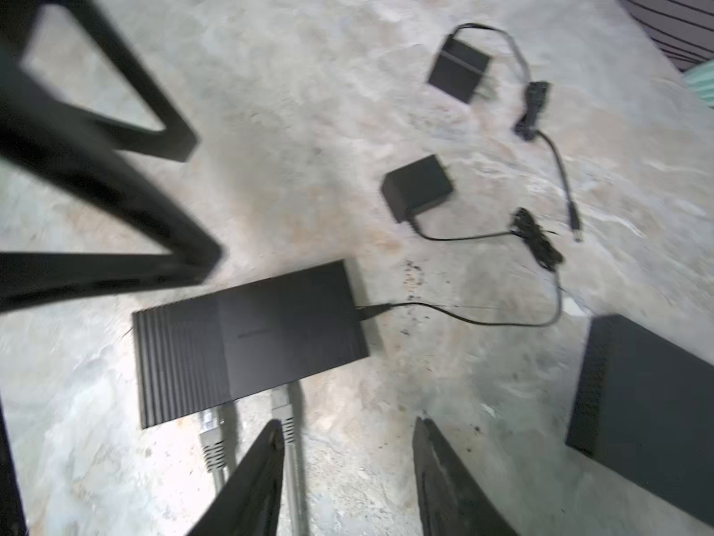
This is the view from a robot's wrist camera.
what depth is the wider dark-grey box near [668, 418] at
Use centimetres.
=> About 22.0 centimetres.
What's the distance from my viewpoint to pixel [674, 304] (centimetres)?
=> About 27.9 centimetres.
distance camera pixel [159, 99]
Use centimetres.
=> About 12.3 centimetres.
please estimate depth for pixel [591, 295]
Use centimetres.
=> About 26.9 centimetres.
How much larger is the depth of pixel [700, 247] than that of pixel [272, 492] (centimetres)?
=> About 21.9 centimetres.
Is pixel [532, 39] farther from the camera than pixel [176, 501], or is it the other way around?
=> Pixel [532, 39].
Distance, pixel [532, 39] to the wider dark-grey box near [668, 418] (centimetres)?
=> About 36.9 centimetres.
